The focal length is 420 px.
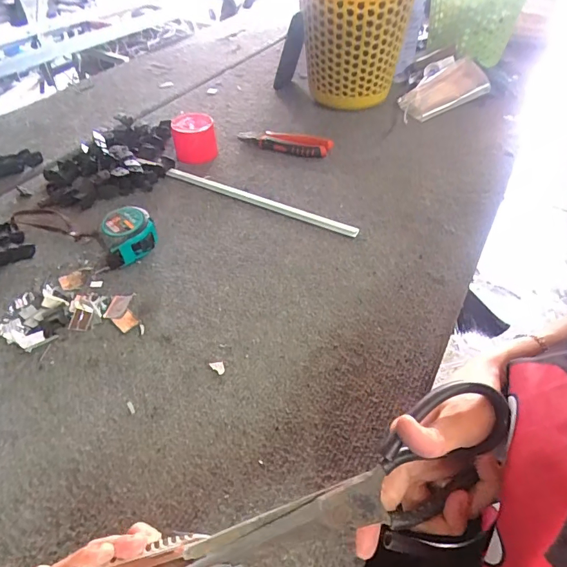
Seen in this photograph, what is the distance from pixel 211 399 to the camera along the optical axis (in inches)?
14.68

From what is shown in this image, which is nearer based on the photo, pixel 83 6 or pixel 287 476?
pixel 287 476

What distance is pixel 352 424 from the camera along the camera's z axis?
356 millimetres

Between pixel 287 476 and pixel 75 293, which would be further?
pixel 75 293

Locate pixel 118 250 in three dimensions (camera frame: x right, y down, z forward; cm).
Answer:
(-18.0, -3.6, 46.2)

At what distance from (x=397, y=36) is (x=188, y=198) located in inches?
17.23

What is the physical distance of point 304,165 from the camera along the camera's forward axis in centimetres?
63.5

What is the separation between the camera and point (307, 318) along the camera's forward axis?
1.420 ft

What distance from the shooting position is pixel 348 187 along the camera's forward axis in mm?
600

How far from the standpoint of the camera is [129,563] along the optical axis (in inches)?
9.17

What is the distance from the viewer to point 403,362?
15.56 inches

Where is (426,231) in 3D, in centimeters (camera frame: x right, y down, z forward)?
(18.0, -6.5, 53.3)

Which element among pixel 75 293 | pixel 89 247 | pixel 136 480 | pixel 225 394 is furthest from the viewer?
pixel 89 247

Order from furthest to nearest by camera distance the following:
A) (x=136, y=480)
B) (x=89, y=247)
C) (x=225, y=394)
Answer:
(x=89, y=247), (x=225, y=394), (x=136, y=480)

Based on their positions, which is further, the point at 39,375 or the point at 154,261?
the point at 154,261

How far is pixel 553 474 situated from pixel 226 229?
419mm

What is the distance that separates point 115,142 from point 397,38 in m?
0.479

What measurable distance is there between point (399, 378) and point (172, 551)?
232mm

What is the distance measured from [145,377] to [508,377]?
11.80 inches

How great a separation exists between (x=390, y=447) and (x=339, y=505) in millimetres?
45

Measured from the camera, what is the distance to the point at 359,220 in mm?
540

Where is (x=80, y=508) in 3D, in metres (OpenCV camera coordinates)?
(-0.150, 0.167, 0.313)

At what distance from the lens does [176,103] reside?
0.750 m
